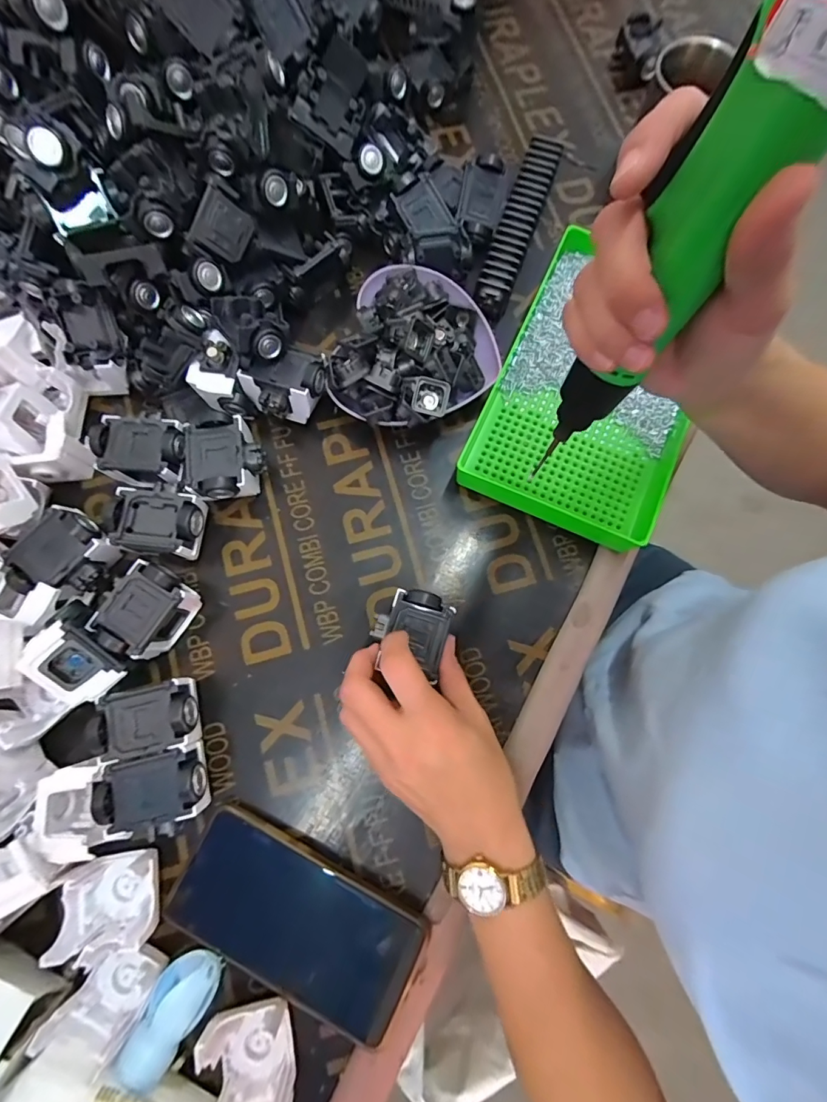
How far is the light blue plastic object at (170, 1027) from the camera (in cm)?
27.6
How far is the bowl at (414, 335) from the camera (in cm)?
36.3
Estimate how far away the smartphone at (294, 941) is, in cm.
29.6
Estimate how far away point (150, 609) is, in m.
0.300
